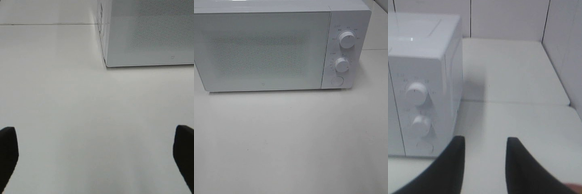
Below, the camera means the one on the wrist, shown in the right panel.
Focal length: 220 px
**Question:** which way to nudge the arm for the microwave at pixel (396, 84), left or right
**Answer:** Hmm, left.

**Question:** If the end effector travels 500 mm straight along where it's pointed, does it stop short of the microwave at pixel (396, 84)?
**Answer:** no

